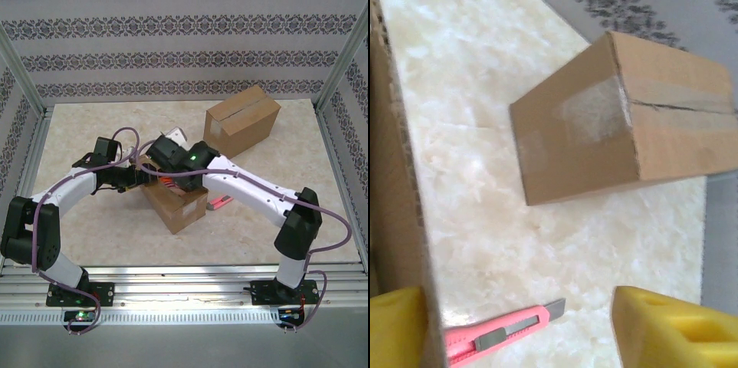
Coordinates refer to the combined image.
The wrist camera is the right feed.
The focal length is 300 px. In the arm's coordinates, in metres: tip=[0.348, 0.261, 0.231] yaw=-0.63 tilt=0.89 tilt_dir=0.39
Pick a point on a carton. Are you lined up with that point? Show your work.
Carton: at (626, 115)
Going straight down, the gripper lands at: (385, 281)
Error right in the image ≈ 0.143 m
Error up in the image ≈ 0.133 m
Image right, in the arm's axes = (cos(yaw), sin(yaw)) = (cos(-0.63), sin(-0.63)) = (0.808, -0.589)
Image up, in the arm's axes = (-sin(yaw), cos(yaw)) = (0.589, 0.808)
Move = error right × image right + error up × image up = 0.143 × (0.808, -0.589) + 0.133 × (0.589, 0.808) = (0.194, 0.023) m
New position = tip + move = (0.348, 0.261) + (0.194, 0.023) = (0.542, 0.284) m
Length of the move = √(0.194² + 0.023²) = 0.195 m
Lined up (within 0.02 m)? 0.195 ≥ 0.02, so no
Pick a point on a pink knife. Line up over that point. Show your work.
Pink knife: at (503, 328)
Going straight down, the gripper lands at: (385, 281)
Error right in the image ≈ 0.120 m
Error up in the image ≈ -0.049 m
Image right, in the arm's axes = (cos(yaw), sin(yaw)) = (cos(-0.63), sin(-0.63)) = (0.808, -0.589)
Image up, in the arm's axes = (-sin(yaw), cos(yaw)) = (0.589, 0.808)
Move = error right × image right + error up × image up = 0.120 × (0.808, -0.589) + (-0.049) × (0.589, 0.808) = (0.068, -0.110) m
New position = tip + move = (0.348, 0.261) + (0.068, -0.110) = (0.416, 0.151) m
Length of the move = √(0.068² + (-0.110)²) = 0.129 m
Lined up before moving (within 0.02 m)? 0.129 ≥ 0.02, so no
